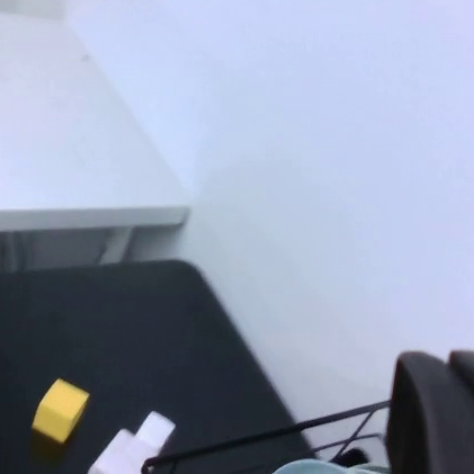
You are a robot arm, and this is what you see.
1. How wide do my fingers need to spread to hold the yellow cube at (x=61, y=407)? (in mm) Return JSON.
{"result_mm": 37}
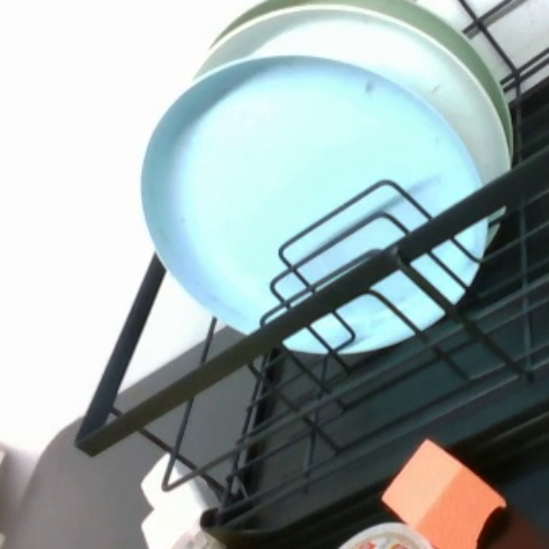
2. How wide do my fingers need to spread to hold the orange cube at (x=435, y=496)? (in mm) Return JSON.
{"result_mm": 47}
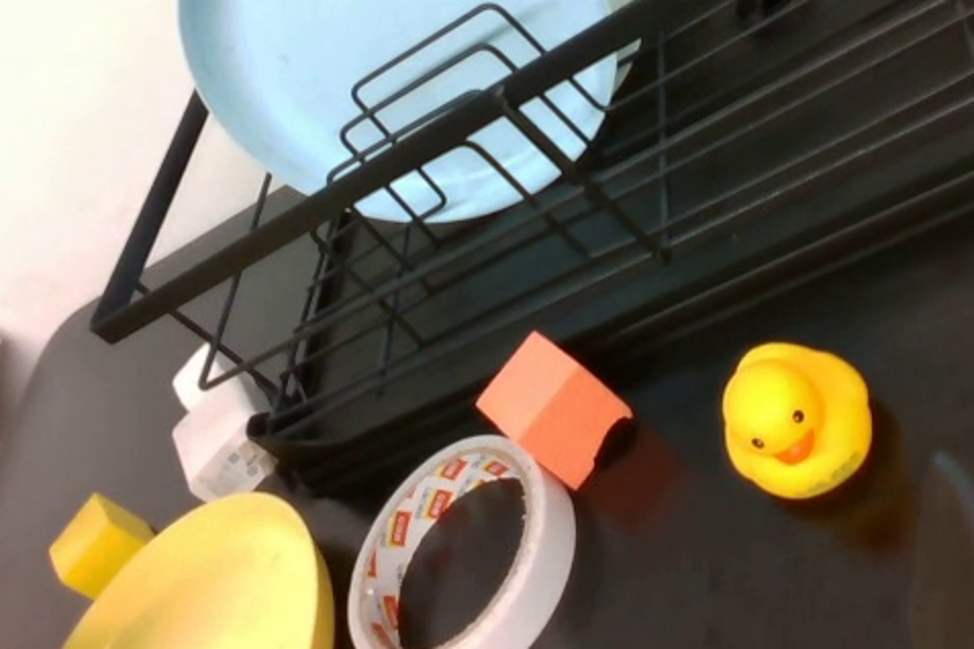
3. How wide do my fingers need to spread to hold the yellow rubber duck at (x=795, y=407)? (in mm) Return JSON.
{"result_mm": 44}
